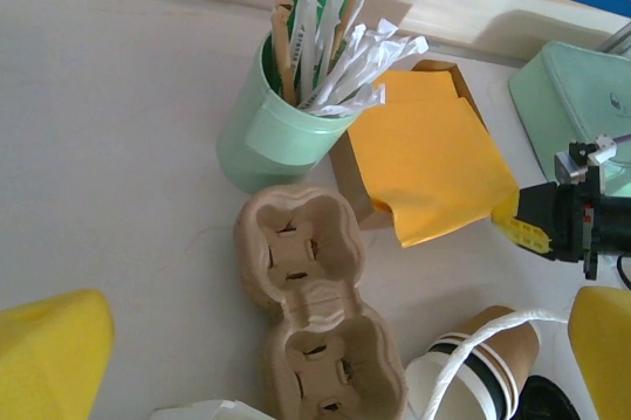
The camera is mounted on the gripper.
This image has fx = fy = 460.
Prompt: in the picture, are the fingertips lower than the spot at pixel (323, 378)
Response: No.

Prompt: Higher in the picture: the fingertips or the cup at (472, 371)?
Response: In the picture, the fingertips appear higher than the cup at (472, 371).

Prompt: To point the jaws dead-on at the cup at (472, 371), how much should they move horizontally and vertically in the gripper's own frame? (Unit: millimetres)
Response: Aligning the claw with the cup at (472, 371) in gripper coordinates takes 116 mm right and 272 mm down.

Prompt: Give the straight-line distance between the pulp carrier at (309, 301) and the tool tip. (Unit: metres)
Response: My estimate: 0.290 m.

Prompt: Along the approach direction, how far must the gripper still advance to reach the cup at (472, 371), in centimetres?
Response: About 19.8 cm.

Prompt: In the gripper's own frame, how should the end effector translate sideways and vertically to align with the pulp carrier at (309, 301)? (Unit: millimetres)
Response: Move the gripper 21 mm left and 202 mm down.

